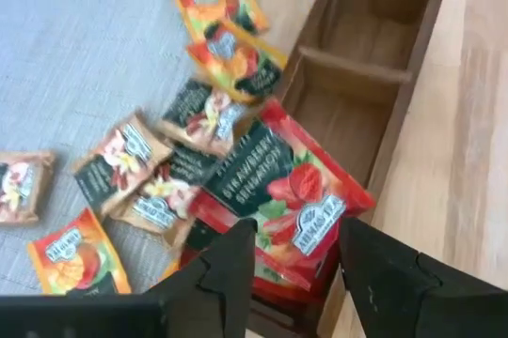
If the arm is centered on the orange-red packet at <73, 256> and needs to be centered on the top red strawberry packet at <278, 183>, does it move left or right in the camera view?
right
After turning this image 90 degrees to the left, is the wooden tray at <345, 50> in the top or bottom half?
top
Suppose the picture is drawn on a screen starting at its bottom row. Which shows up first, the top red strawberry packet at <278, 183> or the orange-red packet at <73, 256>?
the orange-red packet
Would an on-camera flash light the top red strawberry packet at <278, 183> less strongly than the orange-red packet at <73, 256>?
no
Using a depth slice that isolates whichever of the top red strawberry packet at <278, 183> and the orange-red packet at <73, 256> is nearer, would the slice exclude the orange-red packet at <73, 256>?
yes
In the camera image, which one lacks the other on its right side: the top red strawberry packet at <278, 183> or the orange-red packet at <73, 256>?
the top red strawberry packet
